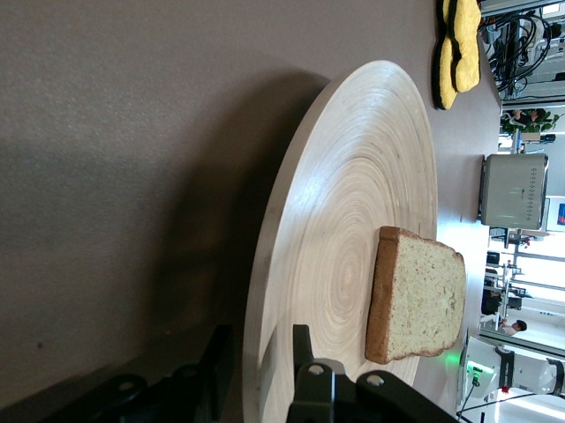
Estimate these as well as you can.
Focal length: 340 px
Quick one: the plate at pixel (353, 176) nearer the lens than the bread at pixel (424, 300)?

yes

Measure the bread at pixel (424, 300) to the point at (301, 258), straight line. A rough figure will do.

roughly 183 millimetres

Depth of the point at (315, 48) minus depth of the point at (227, 174)? A rough figure will do.

roughly 56 millimetres

How far away does the point at (134, 351) sit from the point where this was shot? A rough figure will do.

roughly 132 millimetres

Guess how far the point at (500, 154) is from the lens. A rough figure will do.

roughly 1129 millimetres

Is the point at (117, 49) nearer to the point the photo was taken from than the point at (301, 258)?

yes

Could you estimate how far the point at (83, 136) is from the camera? A rough figure will do.

roughly 109 millimetres

How much distance lies between the plate at pixel (353, 176) and the point at (134, 351), point to point? A rough figure will do.

roughly 177 millimetres

